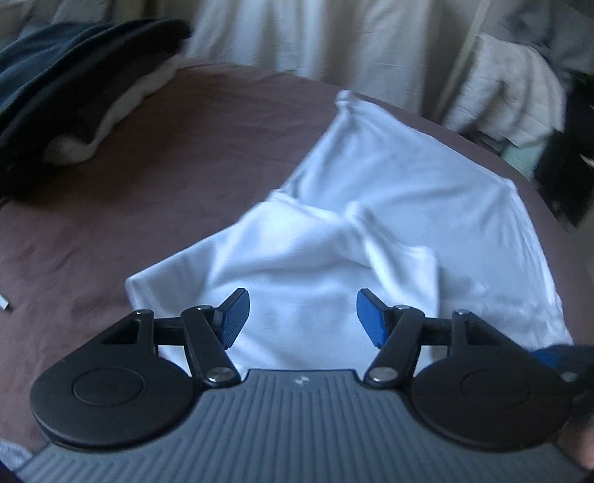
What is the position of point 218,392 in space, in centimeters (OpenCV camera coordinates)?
(-1.9, 3.4, 5.5)

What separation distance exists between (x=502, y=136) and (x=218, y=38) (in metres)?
1.174

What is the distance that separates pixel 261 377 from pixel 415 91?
1027 mm

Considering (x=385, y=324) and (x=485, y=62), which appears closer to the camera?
(x=385, y=324)

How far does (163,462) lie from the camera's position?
0.034 meters

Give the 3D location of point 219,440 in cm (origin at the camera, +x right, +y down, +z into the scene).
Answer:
(-1.6, 3.8, 4.2)

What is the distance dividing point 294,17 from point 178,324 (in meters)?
0.946

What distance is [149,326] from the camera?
0.081m

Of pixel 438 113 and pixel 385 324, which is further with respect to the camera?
pixel 438 113

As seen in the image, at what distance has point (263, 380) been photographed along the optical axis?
61 millimetres

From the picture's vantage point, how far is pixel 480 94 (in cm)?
79.1

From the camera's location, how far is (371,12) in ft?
2.179

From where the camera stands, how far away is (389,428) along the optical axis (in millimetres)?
45

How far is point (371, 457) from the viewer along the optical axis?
0.039 meters

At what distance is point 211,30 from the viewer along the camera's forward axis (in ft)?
2.323

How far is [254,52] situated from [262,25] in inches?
3.97

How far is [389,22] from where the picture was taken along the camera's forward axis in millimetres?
677

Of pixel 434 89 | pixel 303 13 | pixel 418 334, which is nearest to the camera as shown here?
pixel 418 334

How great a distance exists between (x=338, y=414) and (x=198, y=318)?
62mm

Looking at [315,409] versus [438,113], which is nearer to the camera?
[315,409]

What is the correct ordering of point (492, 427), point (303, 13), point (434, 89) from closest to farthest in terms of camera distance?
point (492, 427), point (303, 13), point (434, 89)

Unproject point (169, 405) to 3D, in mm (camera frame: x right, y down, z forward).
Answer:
(-29, 35, 48)

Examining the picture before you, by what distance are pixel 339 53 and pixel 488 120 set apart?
67.1 centimetres
